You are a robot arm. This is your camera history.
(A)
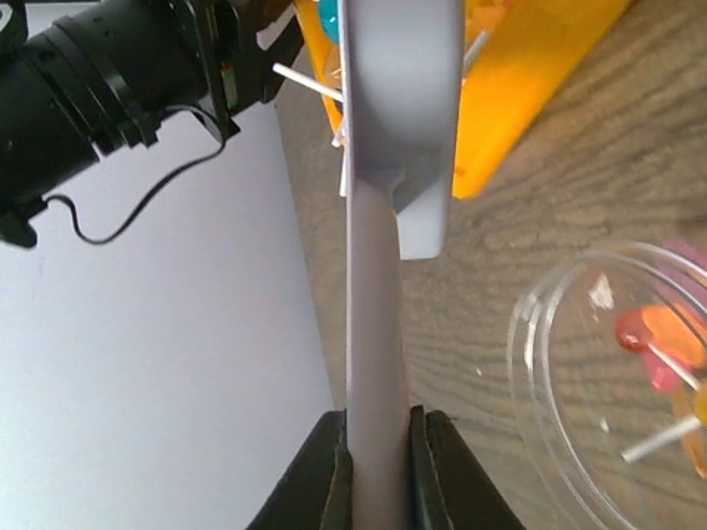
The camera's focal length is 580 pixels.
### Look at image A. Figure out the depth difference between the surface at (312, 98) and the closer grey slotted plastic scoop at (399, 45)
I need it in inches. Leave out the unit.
17.8

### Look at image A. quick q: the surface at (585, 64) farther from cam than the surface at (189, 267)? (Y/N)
N

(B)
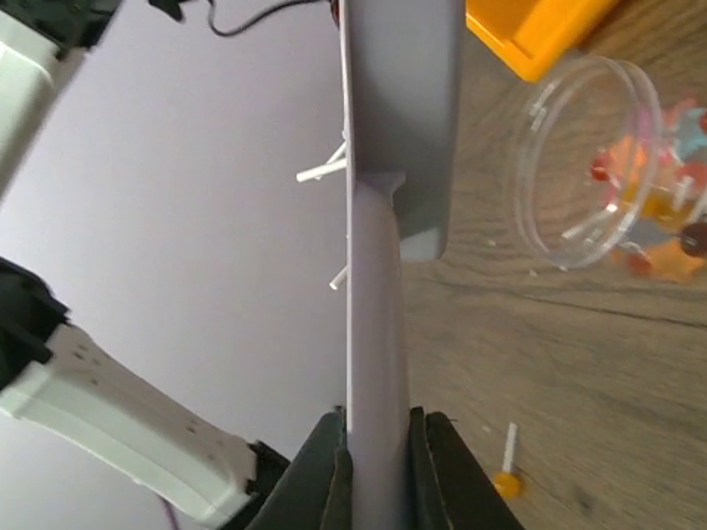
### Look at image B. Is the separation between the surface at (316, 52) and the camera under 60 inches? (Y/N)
Y

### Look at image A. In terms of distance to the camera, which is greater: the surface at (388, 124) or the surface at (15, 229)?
surface at (15, 229)

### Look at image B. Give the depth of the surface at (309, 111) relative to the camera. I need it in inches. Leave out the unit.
32.9

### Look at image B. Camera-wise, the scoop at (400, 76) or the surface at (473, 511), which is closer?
surface at (473, 511)

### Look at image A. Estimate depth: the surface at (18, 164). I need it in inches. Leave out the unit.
8.9

